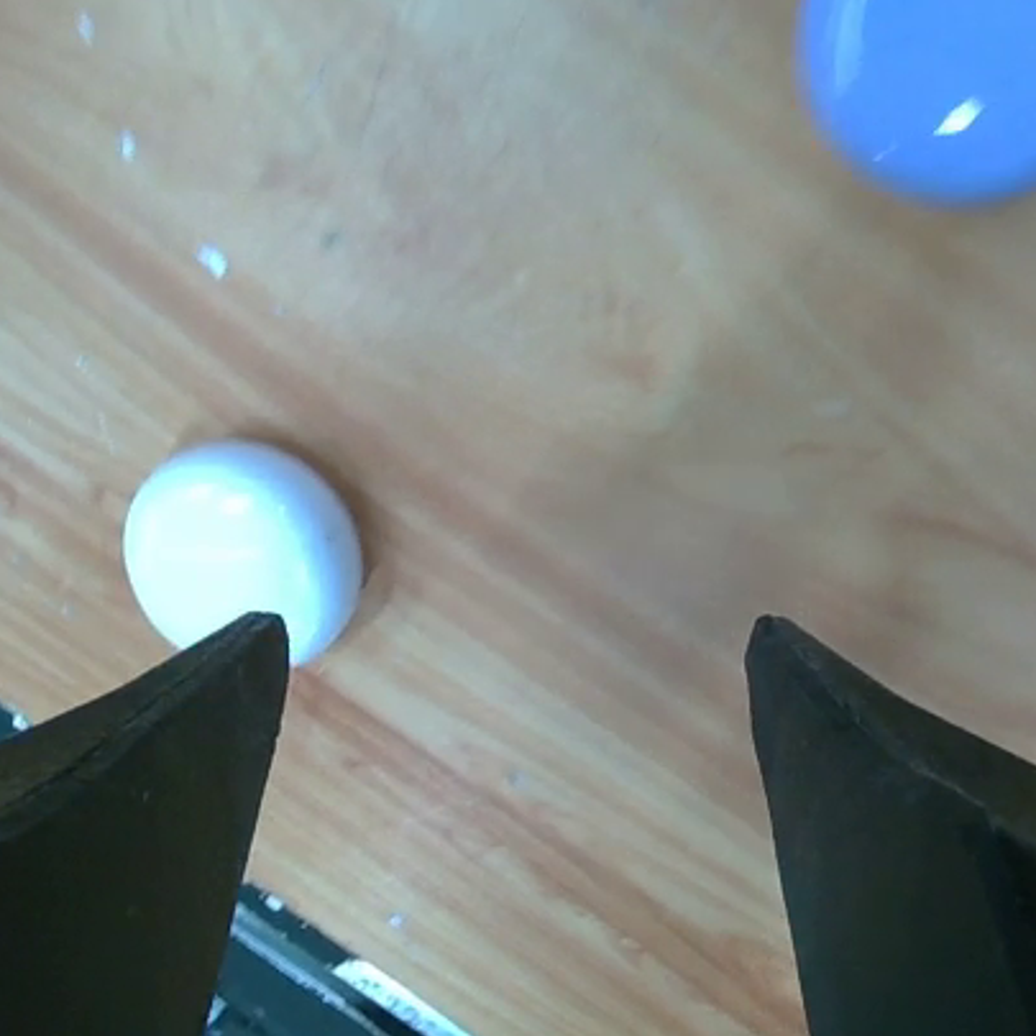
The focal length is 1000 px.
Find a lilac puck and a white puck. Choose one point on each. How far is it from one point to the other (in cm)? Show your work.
Lilac puck: pixel (988, 34), depth ~ 13.5 cm
White puck: pixel (241, 546), depth ~ 19.5 cm
Difference across the image ~ 14.1 cm
Depth difference = 19.5 - 13.5 = 6.0 cm
Distance = sqrt(difference across the image**2 + depth difference**2) = sqrt(14.1**2 + 6.0**2) = 15.3 cm
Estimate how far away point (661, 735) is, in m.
0.212
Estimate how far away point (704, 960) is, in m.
0.233
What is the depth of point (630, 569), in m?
0.199
